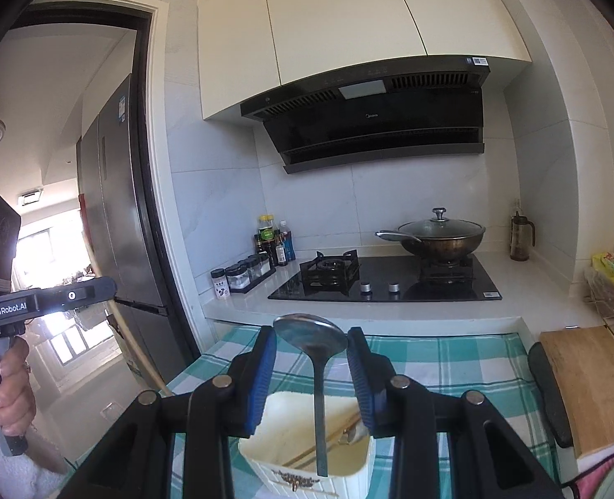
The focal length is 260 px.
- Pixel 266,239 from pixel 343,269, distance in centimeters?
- 45.6 cm
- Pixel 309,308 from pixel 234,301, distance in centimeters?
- 30.4 cm
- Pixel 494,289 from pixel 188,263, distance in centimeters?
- 100.9 cm
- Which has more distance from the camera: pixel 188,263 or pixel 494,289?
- pixel 188,263
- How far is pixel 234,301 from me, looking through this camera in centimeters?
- 88.6 cm
